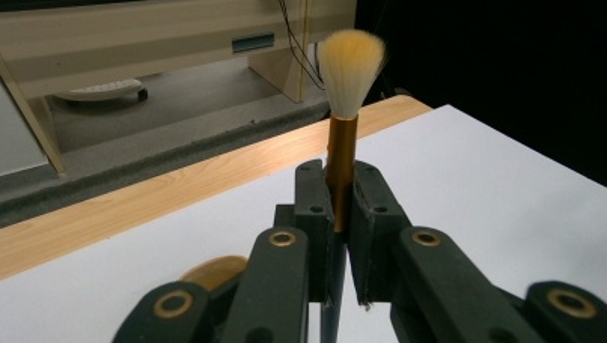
depth from camera for the brush @ (342, 139)
(in centimeters) Just the number. 9
What's the depth to pixel (368, 220)? (in centimeters) Just the number. 8
Is pixel (61, 188) located more distant from the camera compared to pixel (38, 8)? yes
Compute the norm of the vector from pixel (24, 63) to the brush @ (342, 139). (in centimeters) Just the number. 134
For the log: distance between pixel (521, 214) and pixel (368, 220)? (in centimeters) Just the number. 43
Say the depth of pixel (24, 63). (in centimeters) Just the number. 102
If you measured straight from pixel (61, 188) to pixel (38, 8) with a ruler, what would you get? (in centimeters) Just the number. 62
ok so pixel (291, 83) and pixel (470, 208), which one is further away from the camera in this shot pixel (291, 83)
